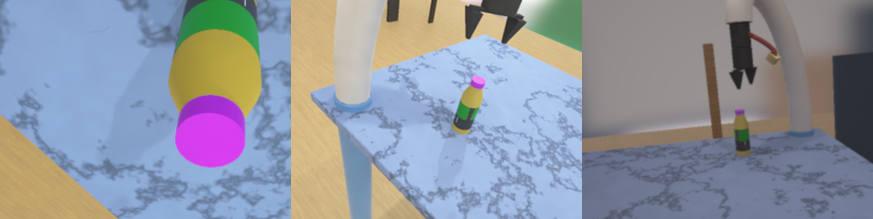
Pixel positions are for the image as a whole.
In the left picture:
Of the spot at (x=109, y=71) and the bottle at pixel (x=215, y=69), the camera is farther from the spot at (x=109, y=71).
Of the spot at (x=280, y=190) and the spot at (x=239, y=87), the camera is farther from the spot at (x=280, y=190).
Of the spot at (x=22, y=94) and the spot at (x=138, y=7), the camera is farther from the spot at (x=22, y=94).
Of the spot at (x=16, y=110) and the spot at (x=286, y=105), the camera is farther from the spot at (x=16, y=110).
